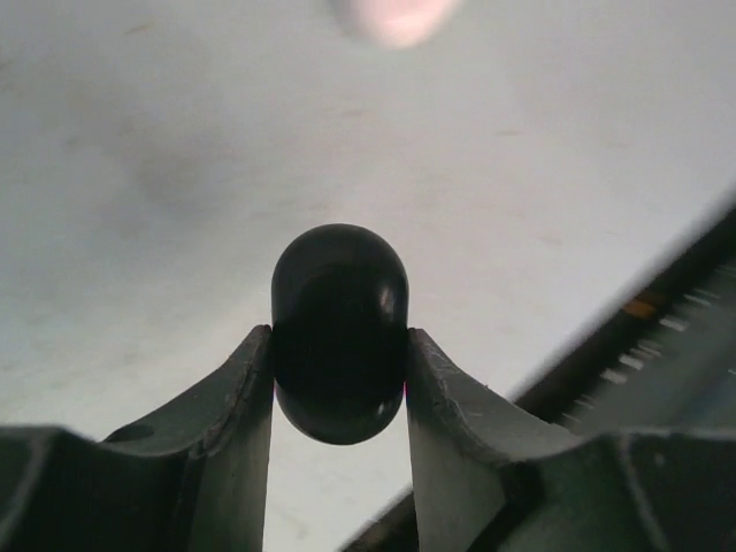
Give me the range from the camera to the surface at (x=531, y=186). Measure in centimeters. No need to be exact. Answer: The depth is 25 centimeters.
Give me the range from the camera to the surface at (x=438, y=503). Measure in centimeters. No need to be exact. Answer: The depth is 8 centimeters.
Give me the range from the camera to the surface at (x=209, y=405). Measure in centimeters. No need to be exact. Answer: The depth is 9 centimeters.
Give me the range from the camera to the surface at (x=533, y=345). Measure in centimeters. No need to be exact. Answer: The depth is 26 centimeters.
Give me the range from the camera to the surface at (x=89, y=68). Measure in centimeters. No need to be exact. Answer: The depth is 18 centimeters.
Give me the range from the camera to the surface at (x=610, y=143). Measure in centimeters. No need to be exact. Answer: The depth is 25 centimeters.
